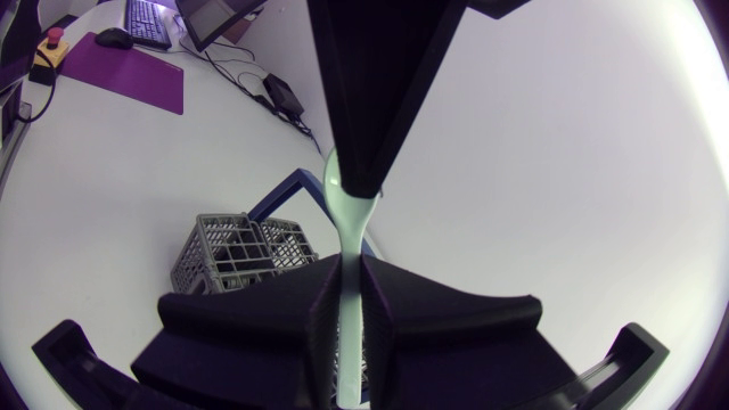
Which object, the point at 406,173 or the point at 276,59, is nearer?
the point at 406,173

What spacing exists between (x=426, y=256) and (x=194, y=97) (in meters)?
0.766

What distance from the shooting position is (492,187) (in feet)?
2.070

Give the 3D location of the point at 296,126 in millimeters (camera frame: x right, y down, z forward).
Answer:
(-218, -248, 953)

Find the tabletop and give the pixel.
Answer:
(103, 181)

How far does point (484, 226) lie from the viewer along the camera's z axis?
628 mm

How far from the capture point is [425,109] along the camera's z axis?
2.529 ft

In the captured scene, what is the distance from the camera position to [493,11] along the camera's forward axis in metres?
0.102

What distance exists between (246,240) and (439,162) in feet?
2.005

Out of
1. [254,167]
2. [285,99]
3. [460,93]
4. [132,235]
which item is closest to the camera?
[132,235]

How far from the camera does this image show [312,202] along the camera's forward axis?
0.671 metres

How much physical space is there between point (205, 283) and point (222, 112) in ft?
1.814

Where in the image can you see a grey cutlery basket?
(234, 256)

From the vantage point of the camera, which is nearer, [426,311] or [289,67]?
[426,311]

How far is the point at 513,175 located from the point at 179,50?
109.5 cm

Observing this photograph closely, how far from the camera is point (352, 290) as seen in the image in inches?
3.93

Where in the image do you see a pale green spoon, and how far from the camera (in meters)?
[346,228], 0.102 meters

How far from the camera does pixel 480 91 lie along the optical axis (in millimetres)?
679

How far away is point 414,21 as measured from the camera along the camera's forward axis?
2.72 inches

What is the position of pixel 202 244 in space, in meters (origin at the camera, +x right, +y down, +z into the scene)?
(-0.135, 0.047, 0.200)
